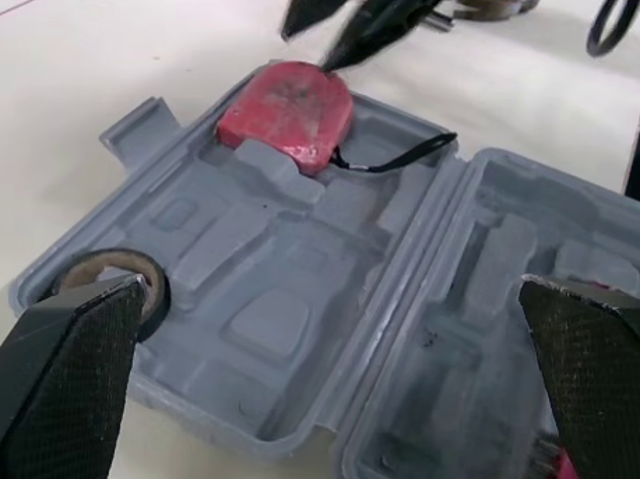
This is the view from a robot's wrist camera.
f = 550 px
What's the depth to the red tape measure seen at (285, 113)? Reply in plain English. From the lens, the red tape measure seen at (285, 113) is about 0.283 meters away.
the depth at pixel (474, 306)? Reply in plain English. The z-distance from the camera to pixel (474, 306) is 0.229 meters.
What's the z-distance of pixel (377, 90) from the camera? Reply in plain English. In camera coordinates, pixel (377, 90) has a depth of 0.353 meters.
